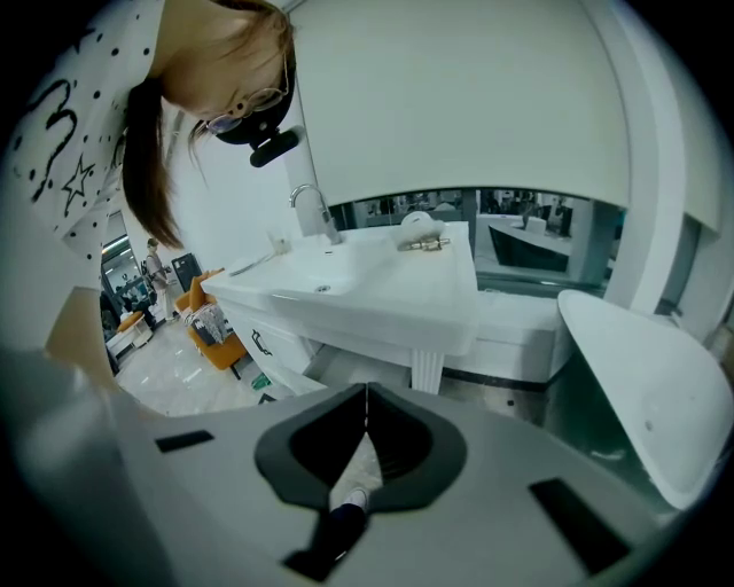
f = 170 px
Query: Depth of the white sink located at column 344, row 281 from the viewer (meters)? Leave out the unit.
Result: 0.627
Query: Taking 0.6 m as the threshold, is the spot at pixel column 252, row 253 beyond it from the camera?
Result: Yes
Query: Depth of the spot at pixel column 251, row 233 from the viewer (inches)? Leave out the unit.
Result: 41.2
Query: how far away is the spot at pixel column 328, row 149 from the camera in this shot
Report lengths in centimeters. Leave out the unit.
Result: 72.1
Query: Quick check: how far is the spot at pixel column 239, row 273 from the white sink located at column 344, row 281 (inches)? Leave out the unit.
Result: 19.7
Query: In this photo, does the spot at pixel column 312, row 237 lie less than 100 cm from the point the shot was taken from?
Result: Yes
